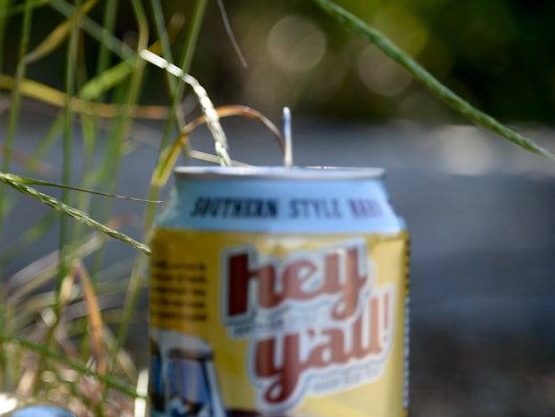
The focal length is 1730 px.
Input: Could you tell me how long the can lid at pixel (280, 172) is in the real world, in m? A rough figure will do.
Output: My estimate is 0.05m.
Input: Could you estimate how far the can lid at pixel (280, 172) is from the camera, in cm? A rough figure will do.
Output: That's 44cm.
